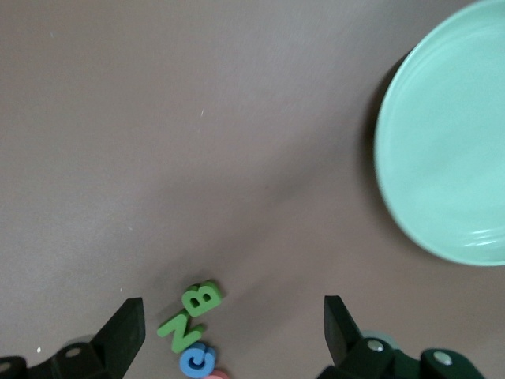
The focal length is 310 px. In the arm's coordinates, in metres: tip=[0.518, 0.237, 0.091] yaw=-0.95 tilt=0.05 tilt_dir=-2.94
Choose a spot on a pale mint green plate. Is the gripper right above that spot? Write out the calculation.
Pale mint green plate: at (440, 132)
Spot straight below the gripper: (243, 240)
Offset right in the image ≈ 0.161 m
Offset up in the image ≈ 0.090 m
Image right, in the arm's axes = (cos(yaw), sin(yaw)) = (cos(-0.95), sin(-0.95)) = (0.582, -0.813)
Image up, in the arm's axes = (-sin(yaw), cos(yaw)) = (0.813, 0.582)
Move = offset right * image right + offset up * image up = 0.161 * (0.582, -0.813) + 0.090 * (0.813, 0.582) = (0.167, -0.079) m
Target = tip + move = (0.518, 0.237) + (0.167, -0.079) = (0.685, 0.158) m
Length of the move = sqrt(0.167^2 + (-0.079)^2) = 0.185 m
Lined up (within 0.02 m)? 0.185 >= 0.02, so no
